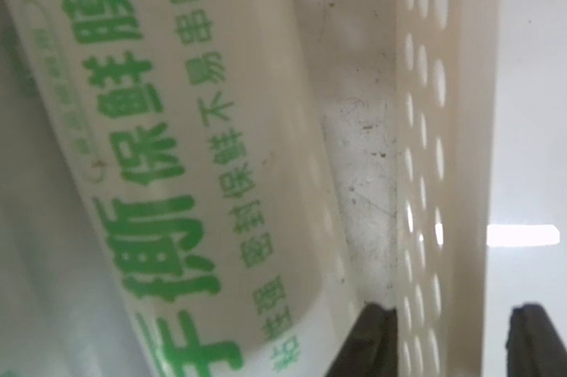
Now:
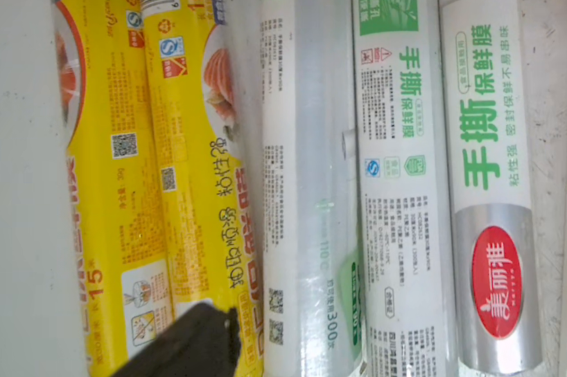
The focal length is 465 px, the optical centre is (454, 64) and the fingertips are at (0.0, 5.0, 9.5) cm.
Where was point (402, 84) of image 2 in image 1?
out of view
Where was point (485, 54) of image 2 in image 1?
[128, 71]
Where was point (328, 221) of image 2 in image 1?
out of view
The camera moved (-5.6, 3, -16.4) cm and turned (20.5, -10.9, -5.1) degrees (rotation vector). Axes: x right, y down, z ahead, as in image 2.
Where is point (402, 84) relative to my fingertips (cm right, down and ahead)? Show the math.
Same point in image 1: out of view, so can't triangulate
Depth by eye ≈ 23.7 cm
Right of the camera = (x − centre x) × depth ÷ focal length = (402 − 454) × 23.7 ÷ 465 = -2.7 cm
Down from the camera = (y − centre y) × depth ÷ focal length = (84 − 64) × 23.7 ÷ 465 = 1.0 cm
From the fingertips = (right, down, depth) − fingertips = (-2.7, 1.0, 23.7) − (0.0, 5.0, 9.5) = (-2.7, -4.0, 14.2) cm
Between the fingers? no
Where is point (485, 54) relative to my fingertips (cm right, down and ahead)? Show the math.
Same point in image 1: (128, 71)
Lens distortion: small
Without the rotation = (128, 71) rotated by (-20.5, 10.9, 5.1) degrees = (225, 211)
Disparity in x = 225 − 485 = -260 px
Pixels from centre = 225 − 454 = -229 px
Depth = (focal length × move right − pixels from centre × move ahead) ÷ disparity = (465 × (-5.6) − (-229) × (-16.4)) ÷ (-260) = (-2604 − 3755.6) ÷ (-260) = -6359.6 ÷ (-260) = 24.5 cm
Right of the camera = (x − centre x) × depth ÷ focal length = (485 − 454) × 24.5 ÷ 465 = 1.6 cm
Down from the camera = (y − centre y) × depth ÷ focal length = (54 − 64) × 24.5 ÷ 465 = -0.5 cm
From the fingertips = (right, down, depth) − fingertips = (1.6, -0.5, 24.5) − (0.0, 5.0, 9.5) = (1.6, -5.5, 15.0) cm
Between the fingers? no
